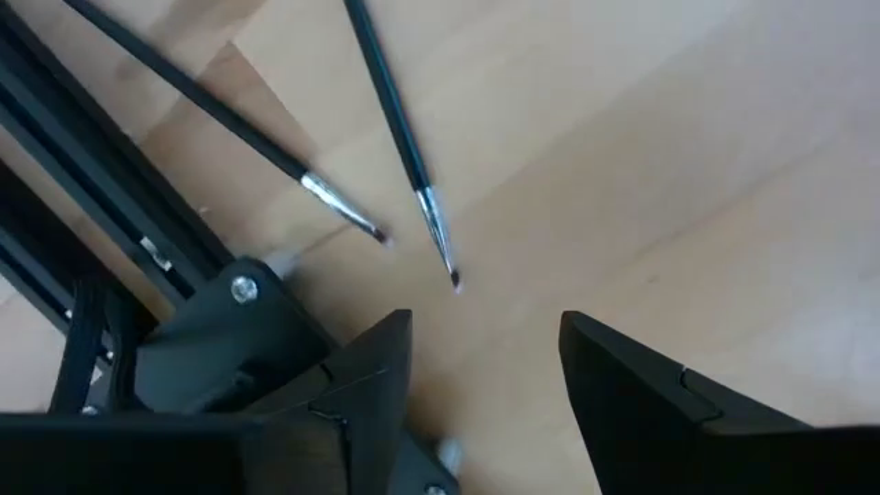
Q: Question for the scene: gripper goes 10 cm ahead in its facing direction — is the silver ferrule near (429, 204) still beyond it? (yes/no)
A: No
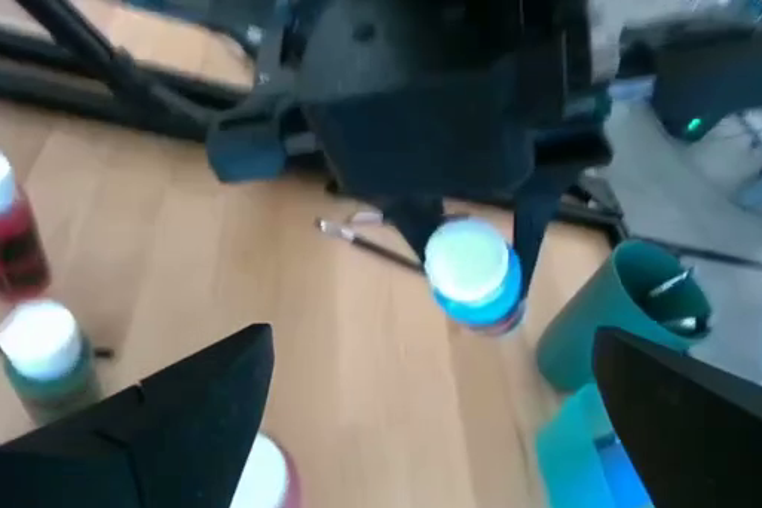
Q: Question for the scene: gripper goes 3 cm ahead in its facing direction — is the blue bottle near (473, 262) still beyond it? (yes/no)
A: Yes
